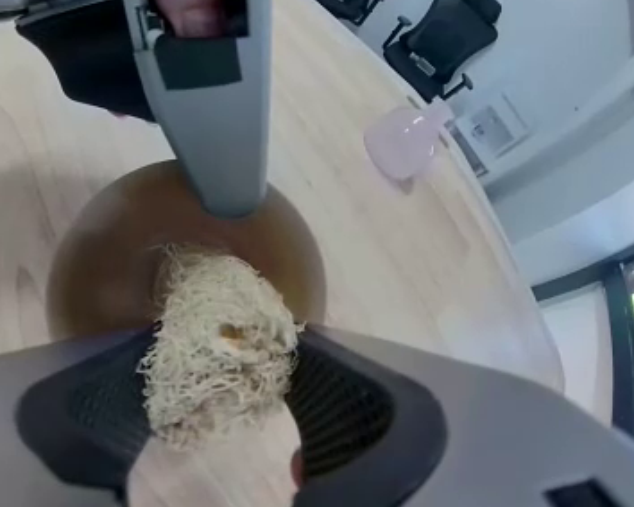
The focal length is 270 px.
Of the point at [459, 194] and the point at [74, 142], which lies nearer to the camera?
(A) the point at [74, 142] (B) the point at [459, 194]
(A)

Ranking the point at [307, 217] and the point at [378, 163] by distance from the camera, which comes out farther?
(A) the point at [307, 217] (B) the point at [378, 163]
(B)

Could you check if the point at [445, 350] is closer to the camera than 70cm?
(A) No (B) Yes
(B)

What distance is there between the point at [421, 185] and the point at [445, 350]?
(A) 20cm (B) 28cm (C) 14cm
(A)

i need the depth for the point at [156, 151]
(A) 27cm (B) 15cm (C) 9cm
(B)

